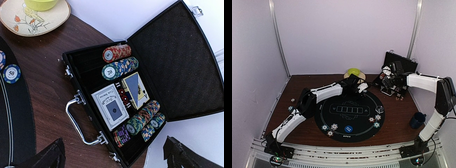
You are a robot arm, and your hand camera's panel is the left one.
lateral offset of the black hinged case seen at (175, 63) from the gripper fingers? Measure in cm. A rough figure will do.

right: 16 centimeters

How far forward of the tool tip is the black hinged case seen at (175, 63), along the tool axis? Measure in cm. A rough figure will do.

22 centimeters

